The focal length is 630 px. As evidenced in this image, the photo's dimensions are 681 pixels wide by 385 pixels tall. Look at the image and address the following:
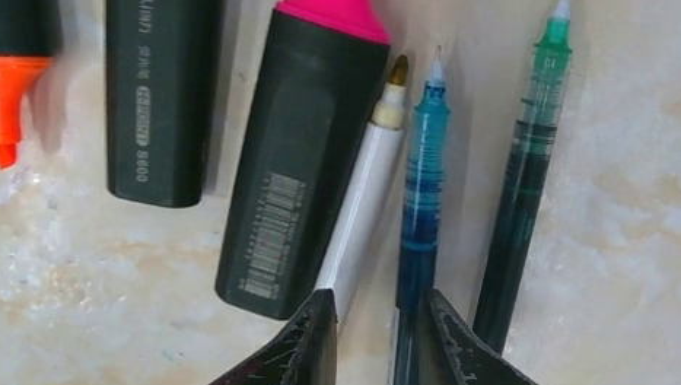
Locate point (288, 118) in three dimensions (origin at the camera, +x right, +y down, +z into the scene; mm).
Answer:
(-11, -16, 144)

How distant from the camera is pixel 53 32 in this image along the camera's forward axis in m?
0.162

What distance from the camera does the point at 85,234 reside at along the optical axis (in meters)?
0.178

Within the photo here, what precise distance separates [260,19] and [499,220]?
0.248 ft

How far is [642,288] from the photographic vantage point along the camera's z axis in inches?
6.08

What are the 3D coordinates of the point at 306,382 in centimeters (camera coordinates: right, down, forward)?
(-0.5, 2.9, 9.6)

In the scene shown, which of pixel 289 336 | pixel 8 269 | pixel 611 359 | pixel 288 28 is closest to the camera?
pixel 289 336

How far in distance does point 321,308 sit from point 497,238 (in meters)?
0.052

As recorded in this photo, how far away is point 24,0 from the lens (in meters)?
0.152

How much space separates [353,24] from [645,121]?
7.3 centimetres

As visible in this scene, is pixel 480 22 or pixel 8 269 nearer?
pixel 480 22

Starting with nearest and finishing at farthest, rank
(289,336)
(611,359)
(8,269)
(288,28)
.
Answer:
(289,336), (288,28), (611,359), (8,269)

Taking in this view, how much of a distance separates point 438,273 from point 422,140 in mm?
37

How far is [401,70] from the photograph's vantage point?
14.7cm

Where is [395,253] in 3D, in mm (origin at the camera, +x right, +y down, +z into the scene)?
(15, 16, 163)

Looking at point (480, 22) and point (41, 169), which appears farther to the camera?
point (41, 169)

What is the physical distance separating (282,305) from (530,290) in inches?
2.51

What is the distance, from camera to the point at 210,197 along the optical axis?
0.169 meters

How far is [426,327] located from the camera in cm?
13.4

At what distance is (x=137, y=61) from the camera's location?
0.489 ft

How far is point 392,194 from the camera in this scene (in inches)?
6.26

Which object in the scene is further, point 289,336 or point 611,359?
point 611,359
